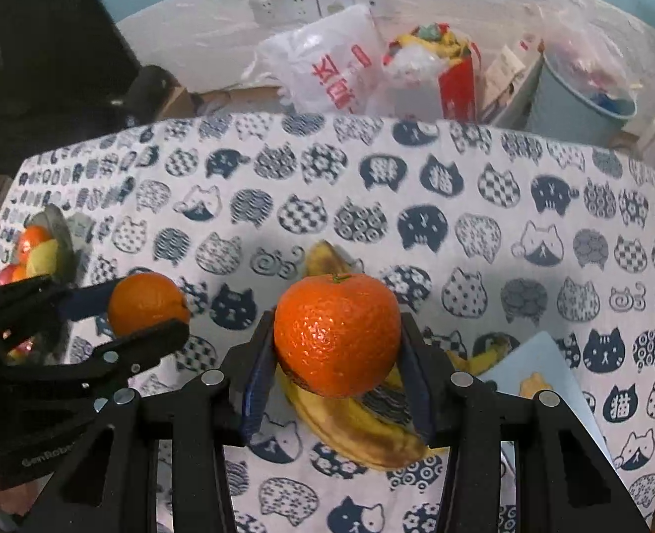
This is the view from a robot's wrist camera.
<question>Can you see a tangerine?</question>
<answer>Yes</answer>
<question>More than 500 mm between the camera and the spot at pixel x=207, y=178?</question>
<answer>No</answer>
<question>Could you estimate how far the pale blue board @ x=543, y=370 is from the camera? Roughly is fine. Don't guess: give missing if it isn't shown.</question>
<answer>Around 170 mm.</answer>
